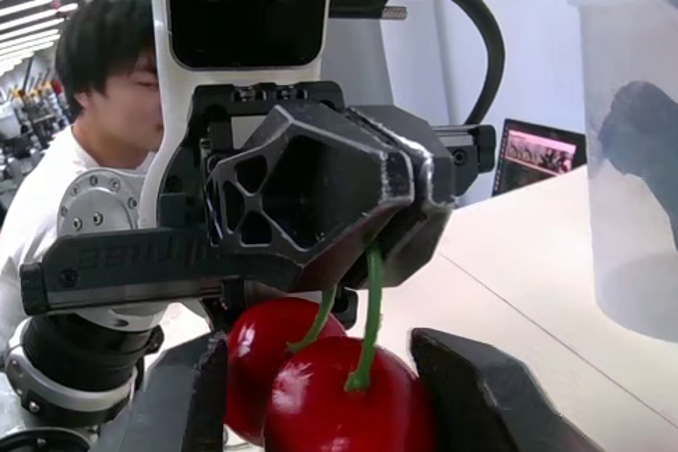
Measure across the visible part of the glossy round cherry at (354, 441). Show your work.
Physical size ≈ 2.6 cm
Endpoints: (265, 445), (434, 439)
Size in the image = √((434 - 265)² + (445 - 439)²) = 169 px
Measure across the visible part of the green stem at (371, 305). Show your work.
Physical size ≈ 2.0 cm
Endpoints: (357, 389), (380, 252)
Size in the image = √((380 - 357)² + (389 - 252)²) = 139 px
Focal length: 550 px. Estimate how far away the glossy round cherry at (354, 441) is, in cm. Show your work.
Depth = focal length × physical size / size in the image = 550 × 2.6 / 169 = 8.5 cm
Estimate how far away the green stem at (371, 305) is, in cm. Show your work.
Depth = focal length × physical size / size in the image = 550 × 2.0 / 139 = 7.9 cm
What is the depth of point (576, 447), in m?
0.06
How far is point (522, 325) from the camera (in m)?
0.49
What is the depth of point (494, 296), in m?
0.54
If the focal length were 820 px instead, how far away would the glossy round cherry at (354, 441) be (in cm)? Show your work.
Depth = focal length × physical size / size in the image = 820 × 2.6 / 169 = 12.6 cm
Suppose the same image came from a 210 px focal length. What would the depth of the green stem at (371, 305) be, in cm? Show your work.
Depth = focal length × physical size / size in the image = 210 × 2.0 / 139 = 3.0 cm
